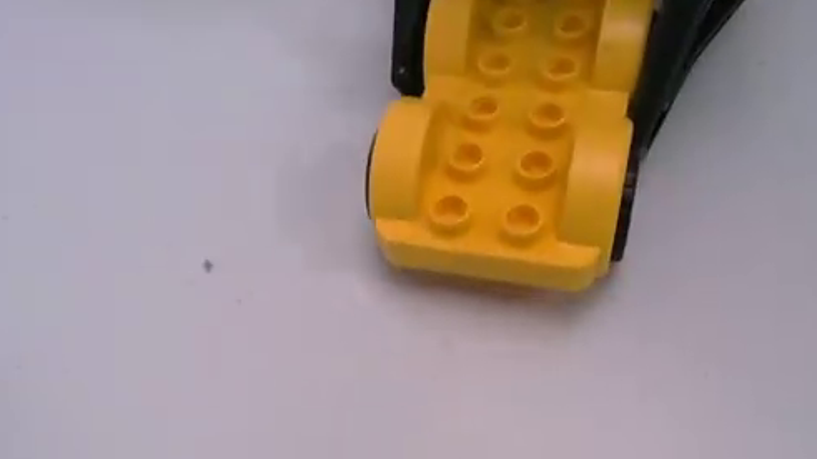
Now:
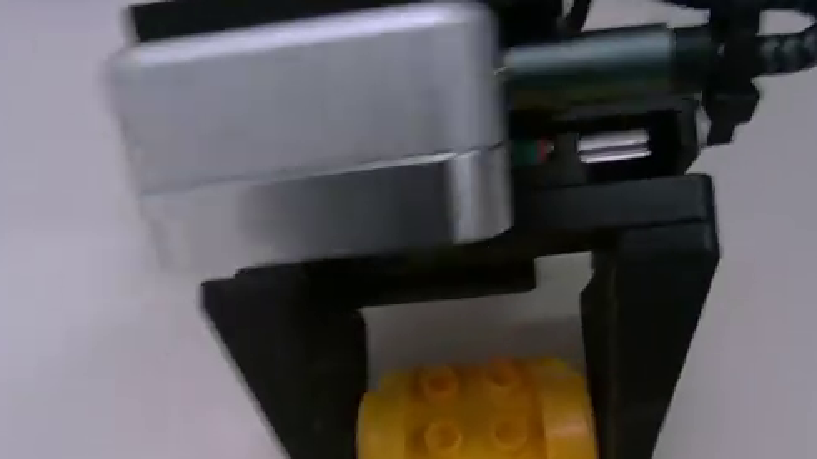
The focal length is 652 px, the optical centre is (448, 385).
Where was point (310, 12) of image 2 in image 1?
moved
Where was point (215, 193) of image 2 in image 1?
moved
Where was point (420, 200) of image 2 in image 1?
moved
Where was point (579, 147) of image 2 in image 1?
out of view
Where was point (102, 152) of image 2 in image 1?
out of view
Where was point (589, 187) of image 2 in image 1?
moved
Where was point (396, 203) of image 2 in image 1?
moved
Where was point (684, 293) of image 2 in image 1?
moved
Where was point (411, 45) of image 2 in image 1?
out of view
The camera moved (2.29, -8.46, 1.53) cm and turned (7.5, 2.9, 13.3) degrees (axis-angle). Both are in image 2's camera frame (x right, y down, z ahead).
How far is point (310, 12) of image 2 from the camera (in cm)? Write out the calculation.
Same point in image 1: it moved, so can't triangulate
Depth ~ 6.9 cm
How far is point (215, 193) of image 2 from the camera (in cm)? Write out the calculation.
Same point in image 1: it moved, so can't triangulate
Depth ~ 7.5 cm
